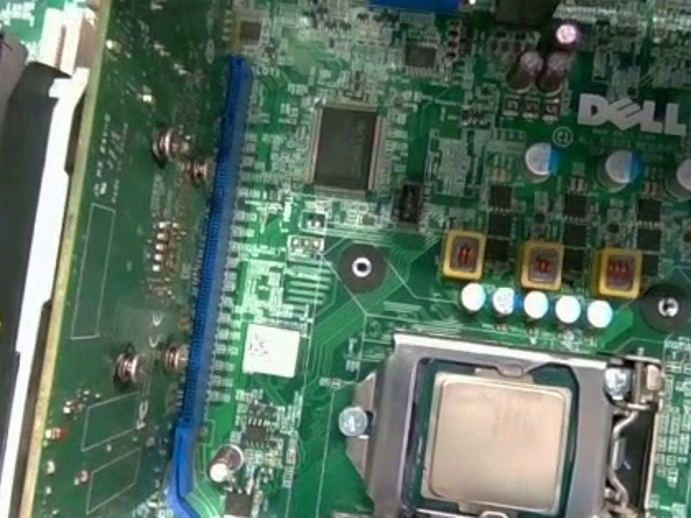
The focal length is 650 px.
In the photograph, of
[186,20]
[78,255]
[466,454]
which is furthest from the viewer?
[466,454]

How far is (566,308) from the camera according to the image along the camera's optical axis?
0.151 m

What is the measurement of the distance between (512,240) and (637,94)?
4.8cm

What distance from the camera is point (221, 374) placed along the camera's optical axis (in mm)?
163

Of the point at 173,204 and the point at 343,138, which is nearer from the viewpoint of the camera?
the point at 173,204

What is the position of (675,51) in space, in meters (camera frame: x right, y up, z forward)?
(0.082, 0.052, 0.163)

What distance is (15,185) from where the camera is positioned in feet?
0.315

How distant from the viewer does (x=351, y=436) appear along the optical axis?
0.157 m

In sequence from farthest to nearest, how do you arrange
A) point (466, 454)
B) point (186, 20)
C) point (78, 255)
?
point (466, 454) > point (186, 20) > point (78, 255)

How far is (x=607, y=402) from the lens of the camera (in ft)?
0.505

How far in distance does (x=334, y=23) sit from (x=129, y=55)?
0.254ft

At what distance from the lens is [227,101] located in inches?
6.17

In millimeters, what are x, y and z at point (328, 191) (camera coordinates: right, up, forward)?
(-4, 17, 165)

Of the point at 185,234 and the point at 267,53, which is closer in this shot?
the point at 185,234

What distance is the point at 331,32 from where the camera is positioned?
0.169 meters

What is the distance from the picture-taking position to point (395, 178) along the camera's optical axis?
0.164 m

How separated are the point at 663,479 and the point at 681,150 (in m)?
0.080

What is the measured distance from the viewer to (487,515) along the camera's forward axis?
0.152 meters

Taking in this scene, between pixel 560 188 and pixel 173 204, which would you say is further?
pixel 560 188

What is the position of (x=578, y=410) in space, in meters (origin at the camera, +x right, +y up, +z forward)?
(0.055, -0.036, 0.153)

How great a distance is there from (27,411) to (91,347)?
14 mm

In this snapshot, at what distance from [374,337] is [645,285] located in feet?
0.221

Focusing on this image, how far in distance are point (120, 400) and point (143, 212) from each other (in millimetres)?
34
